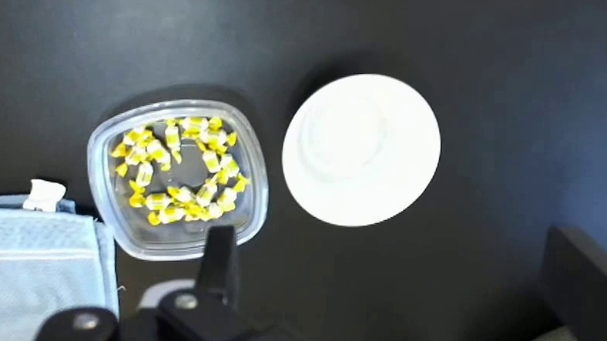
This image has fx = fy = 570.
- What is the distance between the camera and pixel 49,169? Answer in m. No need to be exact. Leave out the unit.
= 0.61
- What is the depth value of pixel 330,245? Answer in m. No need to be exact. Leave out the unit.
= 0.70
- Find the depth of pixel 176,183. Answer in m. No need to be exact. Leave out the unit.
= 0.63
- Depth reading at pixel 418,128? Answer in m. No need to be exact. Leave out the unit.
= 0.59
- checking depth order, pixel 221,41 or pixel 514,144 nearer the camera?
= pixel 221,41
- Give the 3D distance separating pixel 418,128 and pixel 514,144. Answer in m. No need to be exact. Leave out the unit.
= 0.16
- So how far away from us is pixel 448,55 in this picture? Answer in m. No need to be exact. Leave out the unit.
= 0.62
